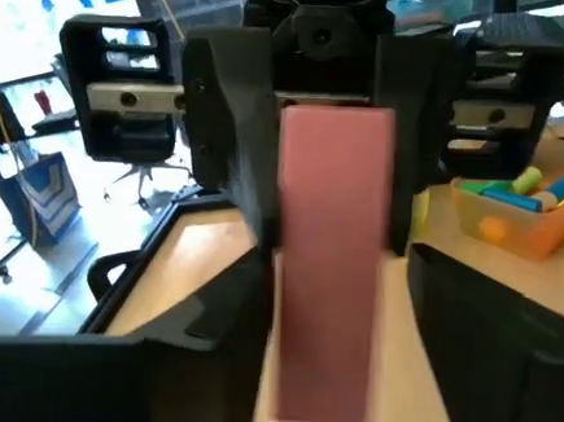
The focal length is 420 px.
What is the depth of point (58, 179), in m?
2.813
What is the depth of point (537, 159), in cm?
60.0
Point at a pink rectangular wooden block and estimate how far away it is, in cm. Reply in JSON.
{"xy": [336, 139], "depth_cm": 9.4}
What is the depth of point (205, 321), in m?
0.065
